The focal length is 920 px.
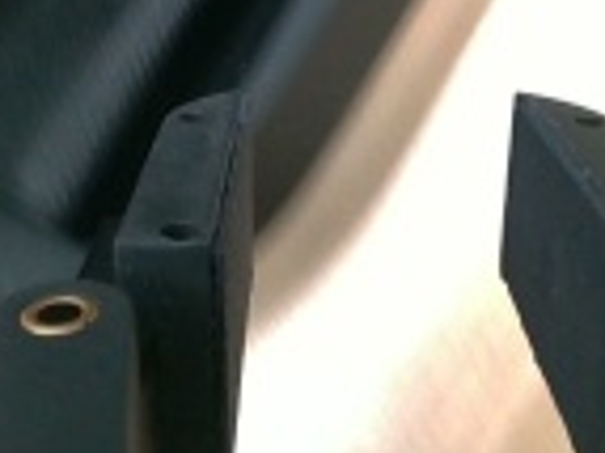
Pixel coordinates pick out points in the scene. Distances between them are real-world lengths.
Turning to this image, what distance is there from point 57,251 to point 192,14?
0.06 meters

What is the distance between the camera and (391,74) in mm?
177

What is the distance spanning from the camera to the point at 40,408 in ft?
0.20

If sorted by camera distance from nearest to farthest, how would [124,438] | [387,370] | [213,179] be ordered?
[124,438] < [213,179] < [387,370]

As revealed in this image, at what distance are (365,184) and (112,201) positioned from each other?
48 mm

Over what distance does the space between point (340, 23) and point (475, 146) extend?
3.4 centimetres

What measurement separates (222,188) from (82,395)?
0.03 m

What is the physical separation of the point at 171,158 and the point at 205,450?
27 millimetres

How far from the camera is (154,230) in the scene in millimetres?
77

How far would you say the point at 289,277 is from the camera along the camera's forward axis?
0.17m

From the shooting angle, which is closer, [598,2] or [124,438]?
[124,438]

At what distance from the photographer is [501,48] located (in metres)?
0.17

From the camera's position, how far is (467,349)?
157 millimetres

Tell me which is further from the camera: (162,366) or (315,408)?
(315,408)

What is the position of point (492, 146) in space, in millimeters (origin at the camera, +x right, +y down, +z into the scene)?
(34, -15, 165)

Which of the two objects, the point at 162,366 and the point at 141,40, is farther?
the point at 141,40

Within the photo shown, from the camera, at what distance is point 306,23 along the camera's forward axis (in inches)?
5.99

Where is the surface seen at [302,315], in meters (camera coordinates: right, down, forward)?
(0.000, 0.016, 0.169)

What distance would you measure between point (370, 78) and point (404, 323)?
0.155 feet

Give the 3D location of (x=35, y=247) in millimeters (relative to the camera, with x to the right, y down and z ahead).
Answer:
(-56, 4, 193)

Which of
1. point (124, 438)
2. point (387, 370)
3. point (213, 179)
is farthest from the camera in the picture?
point (387, 370)

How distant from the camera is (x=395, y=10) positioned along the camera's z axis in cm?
17.2

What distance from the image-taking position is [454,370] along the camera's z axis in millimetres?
156
